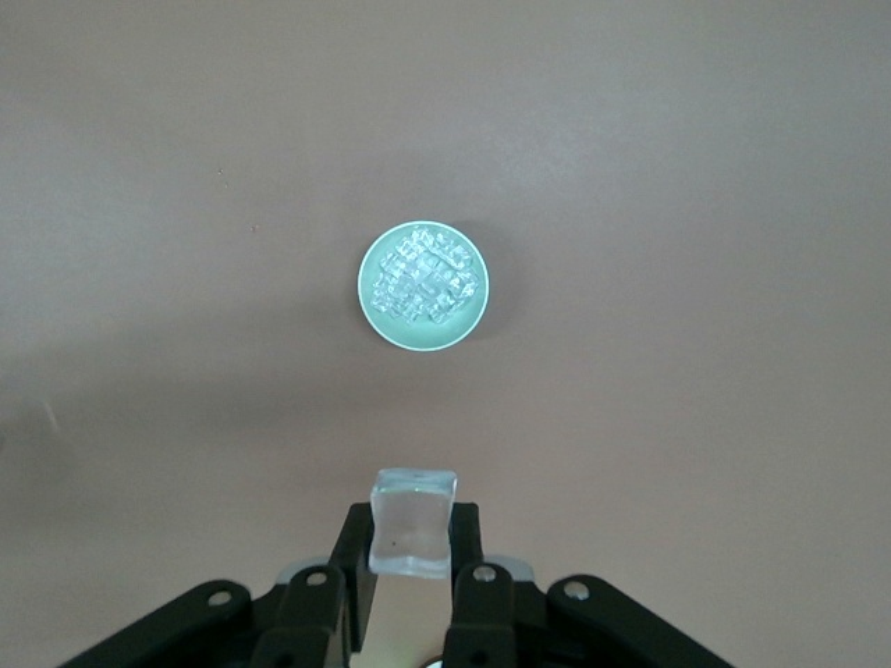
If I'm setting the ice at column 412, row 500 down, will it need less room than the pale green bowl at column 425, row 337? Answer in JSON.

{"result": "yes"}

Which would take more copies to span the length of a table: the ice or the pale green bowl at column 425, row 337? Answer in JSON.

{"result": "the ice"}

